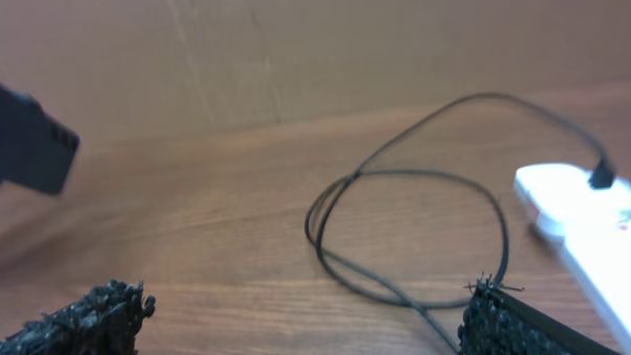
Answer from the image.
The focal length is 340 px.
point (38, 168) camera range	13.0 in
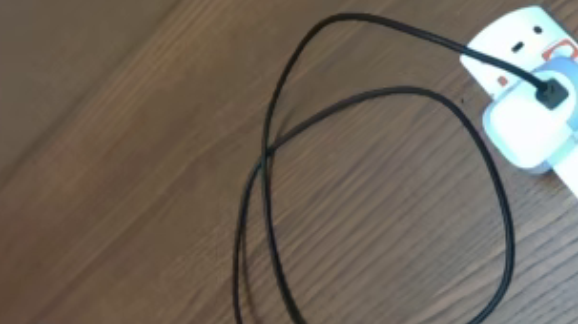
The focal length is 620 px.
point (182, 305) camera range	21.5 in
